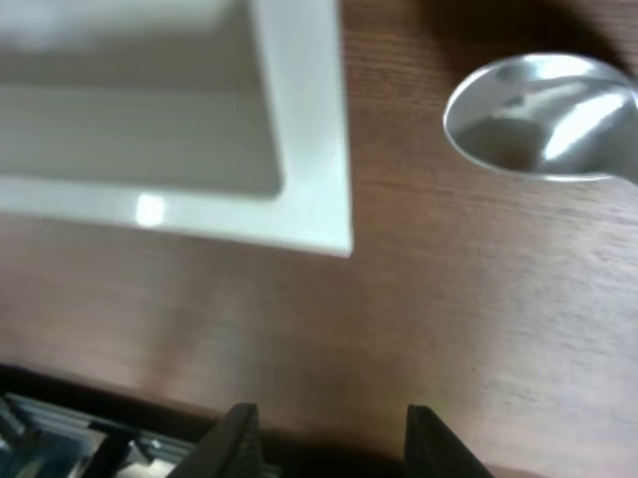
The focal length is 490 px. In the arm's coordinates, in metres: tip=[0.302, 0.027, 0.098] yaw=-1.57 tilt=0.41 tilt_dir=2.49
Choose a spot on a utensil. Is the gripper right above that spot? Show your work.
Utensil: pixel (546, 113)
Going straight down, the gripper lands at: (406, 146)
Gap right in the image ≈ 0.040 m
Gap up in the image ≈ 0.023 m
Image right, in the arm's axes = (cos(yaw), sin(yaw)) = (cos(-1.57), sin(-1.57)) = (0.001, -1.000)
Image up, in the arm's axes = (-sin(yaw), cos(yaw)) = (1.000, 0.001)
Move = gap right × image right + gap up × image up = 0.040 × (0.001, -1.000) + 0.023 × (1.000, 0.001) = (0.023, -0.040) m
New position = tip + move = (0.302, 0.027) + (0.023, -0.040) = (0.325, -0.013) m
Distance to move = √(0.023² + (-0.040)²) = 0.046 m
Lined up (within 0.02 m)? 0.046 ≥ 0.02, so no
